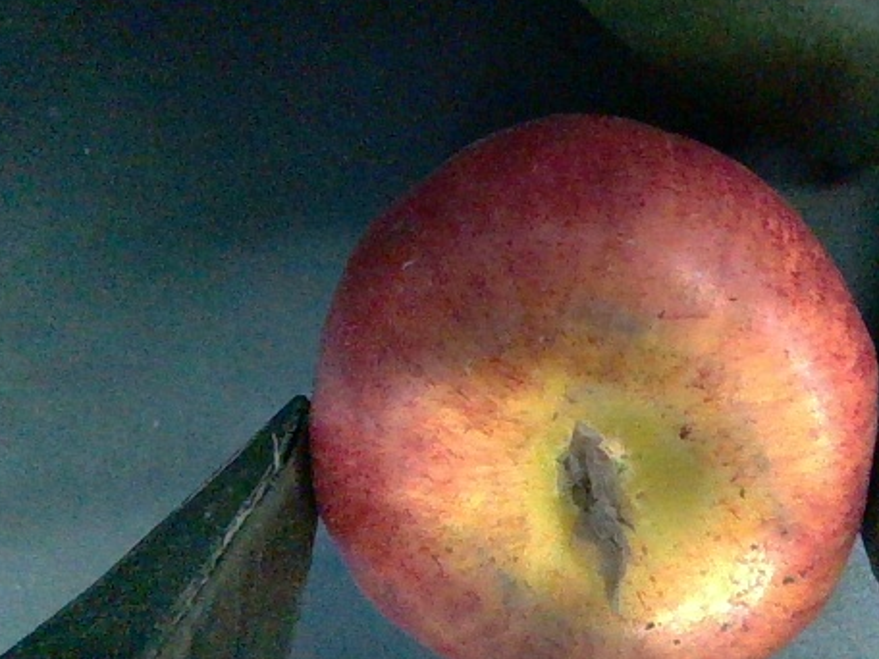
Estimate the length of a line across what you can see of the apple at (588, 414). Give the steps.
Actual span ≈ 5.9 cm
Edges: (319, 376), (870, 455)
Span in the image = √((870 − 319)² + (455 − 376)²) = 557 px
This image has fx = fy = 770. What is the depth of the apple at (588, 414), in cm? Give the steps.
Depth = focal length × actual span / span in the image = 770 × 5.9 / 557 = 8.2 cm
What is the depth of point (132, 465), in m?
0.143
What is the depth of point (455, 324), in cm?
7.6
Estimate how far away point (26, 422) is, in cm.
14.3
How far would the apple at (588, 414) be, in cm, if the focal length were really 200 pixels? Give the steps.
Depth = focal length × actual span / span in the image = 200 × 5.9 / 557 = 2.1 cm
